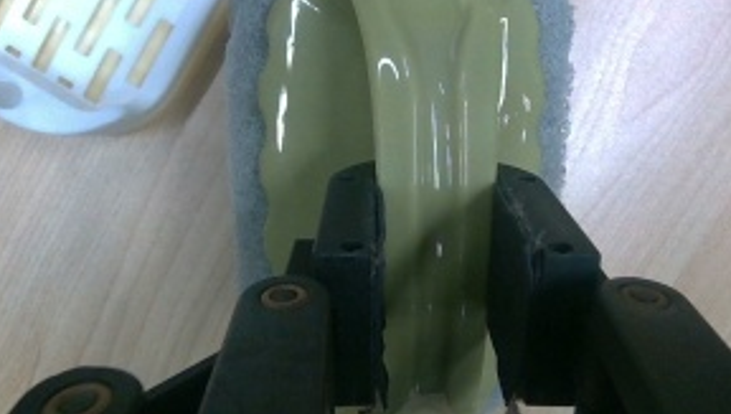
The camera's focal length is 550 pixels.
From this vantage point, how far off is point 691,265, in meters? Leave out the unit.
0.190
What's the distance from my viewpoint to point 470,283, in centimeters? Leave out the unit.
9.8
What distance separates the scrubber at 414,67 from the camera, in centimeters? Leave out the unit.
9.3
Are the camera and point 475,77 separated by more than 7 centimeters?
Yep
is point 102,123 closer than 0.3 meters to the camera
Yep
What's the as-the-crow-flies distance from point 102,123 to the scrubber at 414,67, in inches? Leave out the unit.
4.2
